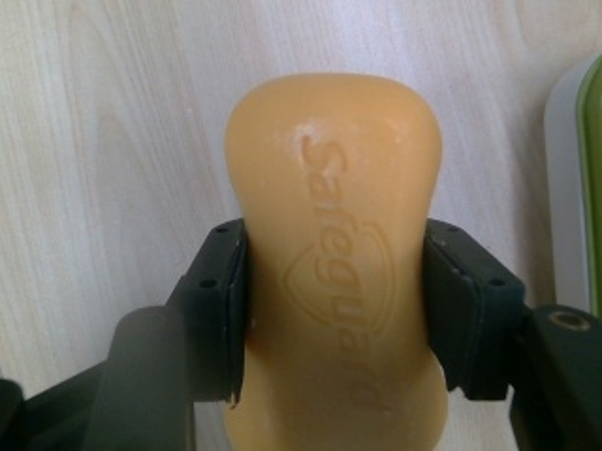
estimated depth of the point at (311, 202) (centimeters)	7.6
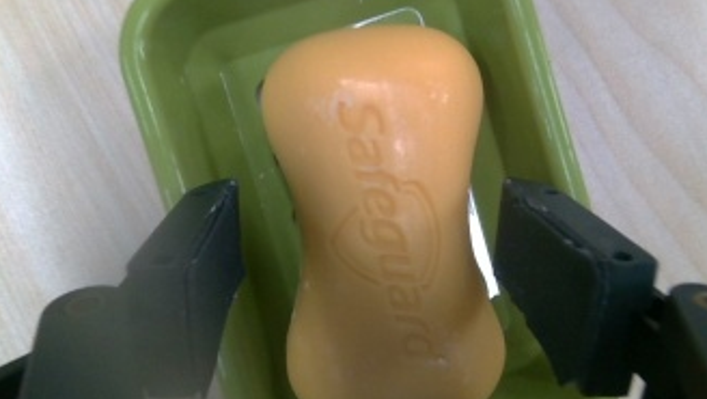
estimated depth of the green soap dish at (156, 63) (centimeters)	10.2
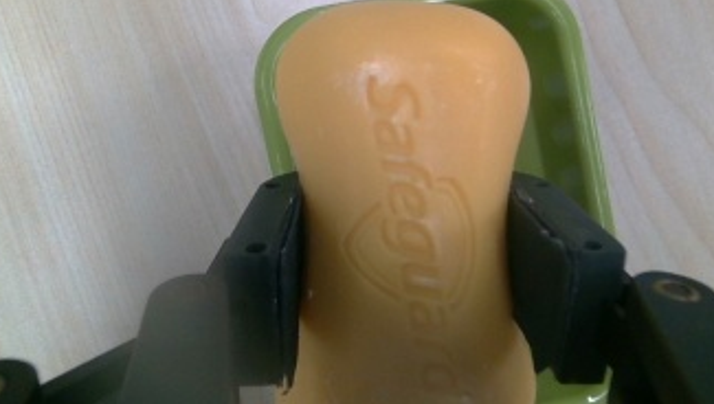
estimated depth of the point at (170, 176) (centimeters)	16.5
